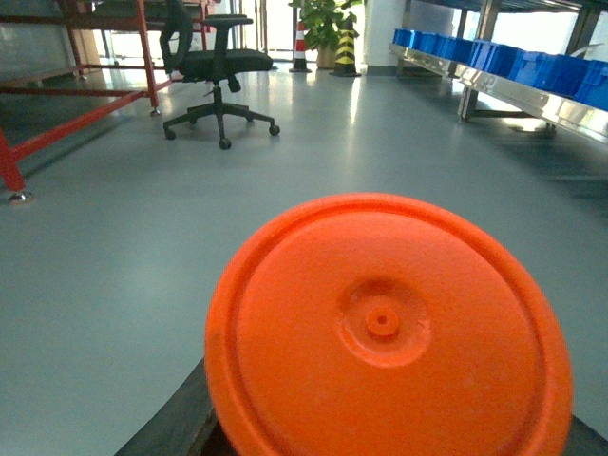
Operator: Is point 243,281 located more distant from the camera compared to point 500,65?
A. Yes
B. No
Robot: B. No
Operator: What distance separates the capacitor @ 389,333 from the camera?
A. 2.6 in
B. 1.8 in
Robot: A. 2.6 in
Operator: Let me know the depth of point 375,200.
A. 4.9 in
B. 8.9 in
C. 2.7 in
D. 16.1 in
Robot: C. 2.7 in
Operator: What's the depth to point 531,352?
A. 5.2 in
B. 11.0 in
C. 2.5 in
Robot: C. 2.5 in
Operator: Need depth of point 192,416 from the camera.
A. 1.4 in
B. 2.7 in
Robot: B. 2.7 in
Operator: Say whether point 359,326 is located less than 4.8 in from the camera that shot this.
A. No
B. Yes
Robot: B. Yes
Operator: How far into the scene is point 480,262, counting from the camera?
A. 2.6 in
B. 1.3 in
C. 0.6 in
D. 0.3 in
Robot: A. 2.6 in
Operator: Say how far point 243,281 is from the capacitor @ 389,333.
A. 0.5 in
B. 1.1 in
Robot: B. 1.1 in
